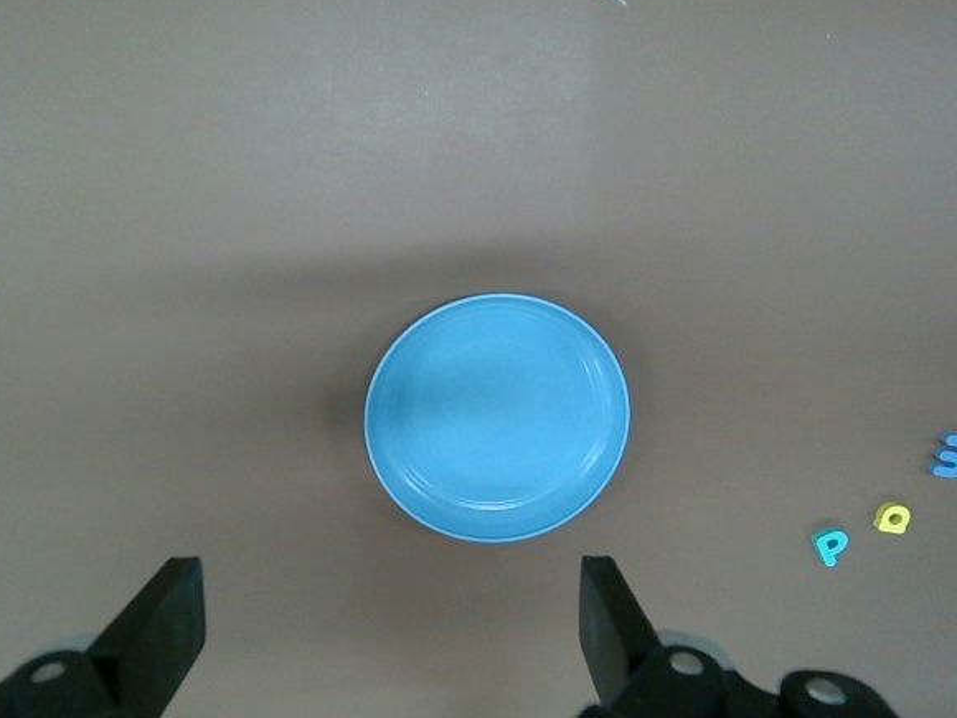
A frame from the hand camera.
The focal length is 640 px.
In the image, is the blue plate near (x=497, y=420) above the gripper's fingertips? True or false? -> True.
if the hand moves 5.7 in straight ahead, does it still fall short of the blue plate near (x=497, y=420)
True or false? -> True.
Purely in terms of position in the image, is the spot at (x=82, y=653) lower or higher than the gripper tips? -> Lower.
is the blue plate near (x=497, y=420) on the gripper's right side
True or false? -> True.
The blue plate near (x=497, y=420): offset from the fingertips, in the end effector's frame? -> Right: 2.3 in, down: 1.4 in, forward: 12.9 in.
